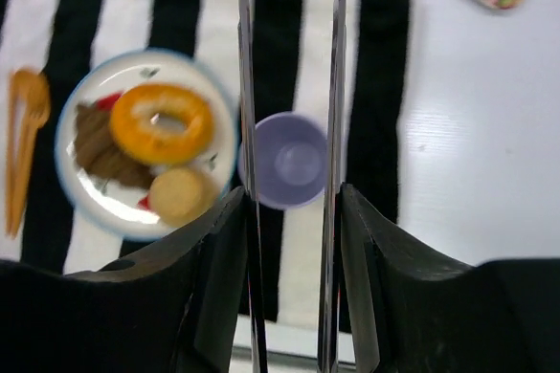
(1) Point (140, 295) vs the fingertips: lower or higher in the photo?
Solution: In the photo, point (140, 295) appears lower than the fingertips.
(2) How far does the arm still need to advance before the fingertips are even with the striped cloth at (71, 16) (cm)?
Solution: Around 31.5 cm to go.
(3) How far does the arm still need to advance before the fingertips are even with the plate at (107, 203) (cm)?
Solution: Around 13.6 cm to go.
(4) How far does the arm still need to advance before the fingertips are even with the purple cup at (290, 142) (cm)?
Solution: Around 17.9 cm to go.
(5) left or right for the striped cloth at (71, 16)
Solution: Hmm, left.
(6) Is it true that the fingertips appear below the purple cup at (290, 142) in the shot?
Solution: Yes.
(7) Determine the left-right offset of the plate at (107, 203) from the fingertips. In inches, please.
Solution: Close to 8.4 in to the left.
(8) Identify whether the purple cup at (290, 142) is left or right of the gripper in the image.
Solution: Left, that's it.
